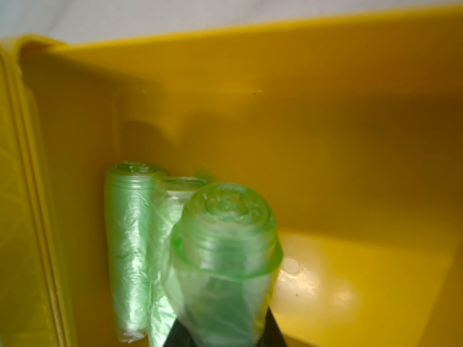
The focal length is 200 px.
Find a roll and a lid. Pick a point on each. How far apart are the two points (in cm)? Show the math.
Roll: pixel (130, 178), depth: about 11.0 cm
Lid: pixel (0, 279), depth: about 6.8 cm
Difference in the image plane: about 4.1 cm
Depth difference = 11.0 - 6.8 = 4.2 cm
Straight-line distance = sqrt(difference in the image plane^2 + depth difference^2) = sqrt(4.1^2 + 4.2^2) = 5.9 cm
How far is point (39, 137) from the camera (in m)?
0.07
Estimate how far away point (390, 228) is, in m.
0.10
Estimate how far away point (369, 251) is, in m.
0.10
